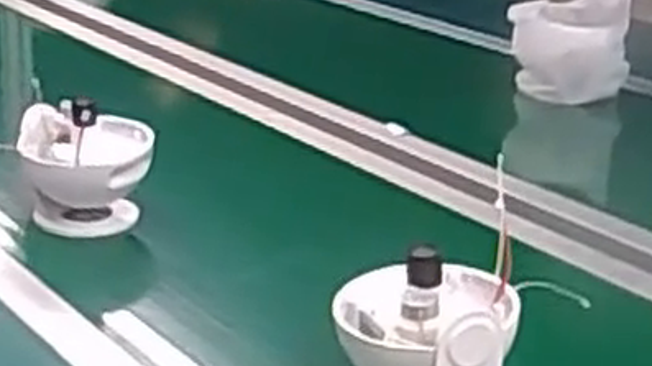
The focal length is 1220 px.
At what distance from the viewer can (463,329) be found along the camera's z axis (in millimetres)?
745

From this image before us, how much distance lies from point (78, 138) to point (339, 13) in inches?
47.84

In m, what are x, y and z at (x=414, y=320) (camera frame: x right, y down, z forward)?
(0.054, 0.084, 0.752)

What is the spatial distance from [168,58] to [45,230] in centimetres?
59.2

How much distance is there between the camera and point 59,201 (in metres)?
1.105

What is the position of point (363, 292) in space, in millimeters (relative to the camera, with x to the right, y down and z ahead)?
(25, 73, 819)

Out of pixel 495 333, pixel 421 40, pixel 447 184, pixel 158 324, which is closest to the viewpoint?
pixel 495 333

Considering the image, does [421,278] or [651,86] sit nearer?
[421,278]

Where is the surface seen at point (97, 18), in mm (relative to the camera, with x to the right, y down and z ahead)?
(-354, -255, 1888)

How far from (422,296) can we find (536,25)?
2.789 feet

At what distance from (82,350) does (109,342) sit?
2.1 cm

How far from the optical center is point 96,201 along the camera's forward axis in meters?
1.096

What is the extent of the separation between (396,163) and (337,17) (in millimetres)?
981

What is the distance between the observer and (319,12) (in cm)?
230.6

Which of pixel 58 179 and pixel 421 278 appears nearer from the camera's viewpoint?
pixel 421 278

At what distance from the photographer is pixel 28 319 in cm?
94.4

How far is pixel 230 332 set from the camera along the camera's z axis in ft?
3.085

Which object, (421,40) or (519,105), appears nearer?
(519,105)

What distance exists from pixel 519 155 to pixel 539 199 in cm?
46.5

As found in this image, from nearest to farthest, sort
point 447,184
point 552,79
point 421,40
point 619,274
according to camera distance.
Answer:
1. point 619,274
2. point 447,184
3. point 552,79
4. point 421,40

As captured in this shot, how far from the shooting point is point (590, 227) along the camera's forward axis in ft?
3.747

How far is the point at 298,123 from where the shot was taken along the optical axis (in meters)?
1.445

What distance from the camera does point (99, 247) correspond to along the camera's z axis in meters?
1.124
